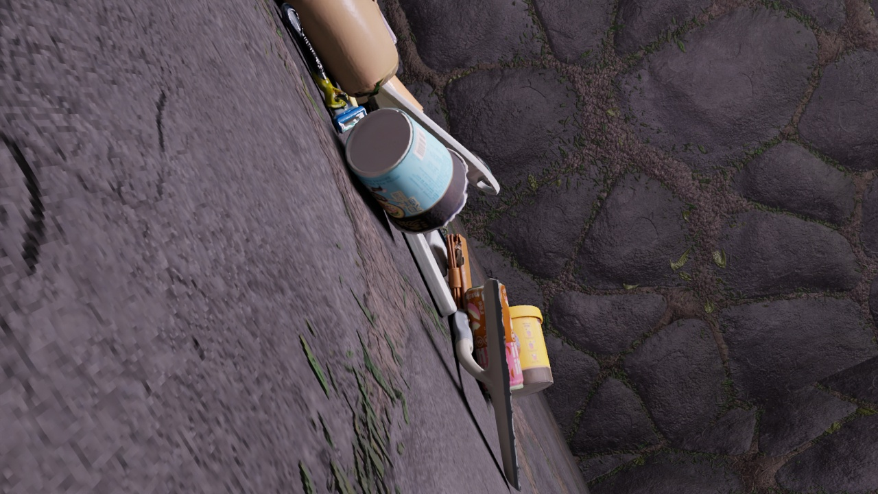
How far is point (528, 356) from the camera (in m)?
0.893
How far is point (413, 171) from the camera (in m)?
0.618
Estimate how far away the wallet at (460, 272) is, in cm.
95.3
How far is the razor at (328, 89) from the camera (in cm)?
66.5
